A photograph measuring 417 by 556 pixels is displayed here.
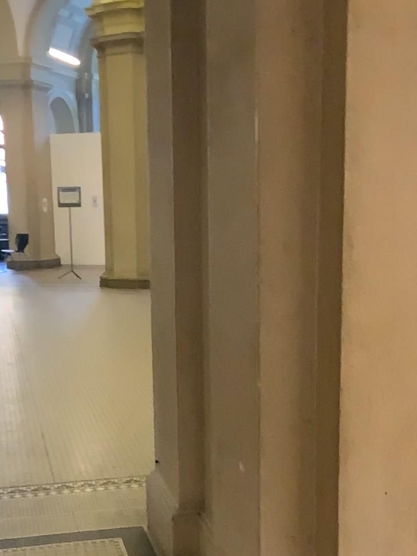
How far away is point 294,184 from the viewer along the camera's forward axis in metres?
2.57

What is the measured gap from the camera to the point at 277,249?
2.59 m

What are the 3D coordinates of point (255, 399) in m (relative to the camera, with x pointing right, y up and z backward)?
(0.14, -0.36, -2.67)

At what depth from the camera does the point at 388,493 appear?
247 cm

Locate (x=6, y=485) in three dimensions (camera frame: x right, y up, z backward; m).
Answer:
(-1.07, -1.09, -4.71)

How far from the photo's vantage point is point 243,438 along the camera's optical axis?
2.78 metres

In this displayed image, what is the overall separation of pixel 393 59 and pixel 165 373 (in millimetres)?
1774

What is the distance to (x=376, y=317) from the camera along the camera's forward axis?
7.93 feet

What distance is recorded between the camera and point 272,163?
2.58 metres

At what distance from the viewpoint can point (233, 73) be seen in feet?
8.88

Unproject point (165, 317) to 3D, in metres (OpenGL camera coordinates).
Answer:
(-0.17, -0.16, -3.70)

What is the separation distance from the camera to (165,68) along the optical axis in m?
3.56

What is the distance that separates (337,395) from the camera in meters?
2.43
